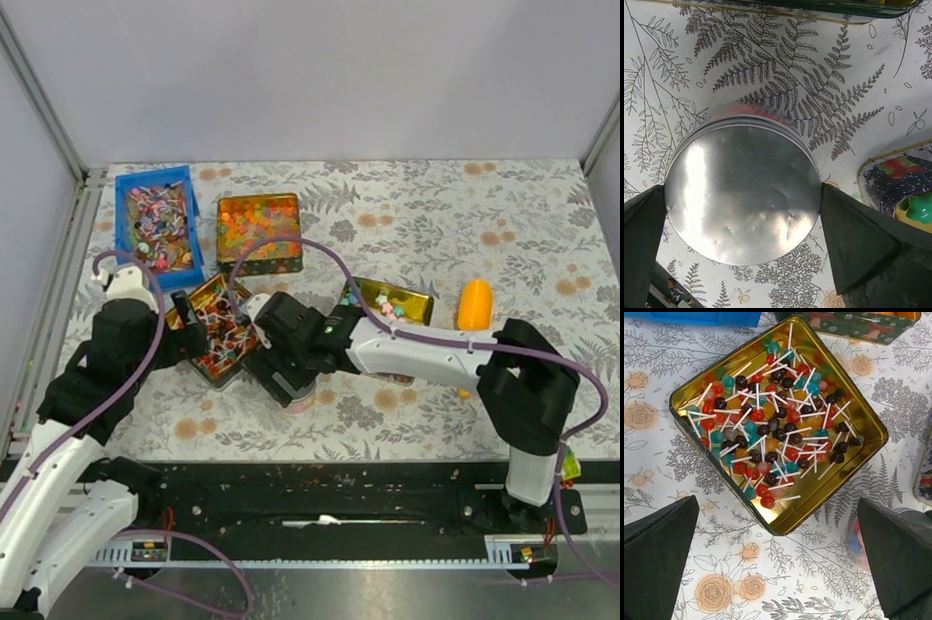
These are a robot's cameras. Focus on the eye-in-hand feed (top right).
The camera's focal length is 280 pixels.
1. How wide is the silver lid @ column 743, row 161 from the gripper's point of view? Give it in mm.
81
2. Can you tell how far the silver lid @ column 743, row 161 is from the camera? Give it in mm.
131
